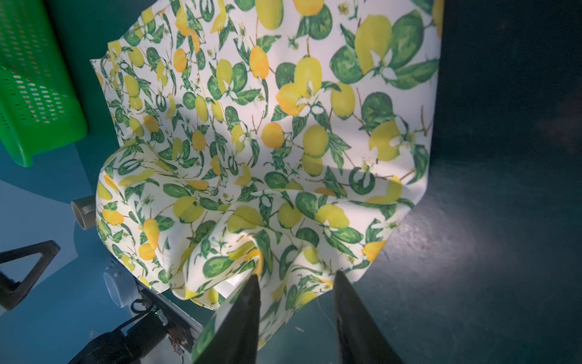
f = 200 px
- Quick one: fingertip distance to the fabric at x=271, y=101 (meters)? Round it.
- 0.12m.
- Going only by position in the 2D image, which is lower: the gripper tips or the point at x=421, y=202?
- The gripper tips.
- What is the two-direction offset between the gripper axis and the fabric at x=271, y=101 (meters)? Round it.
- Left 0.01m and up 0.06m.
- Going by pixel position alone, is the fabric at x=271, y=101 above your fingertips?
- Yes.
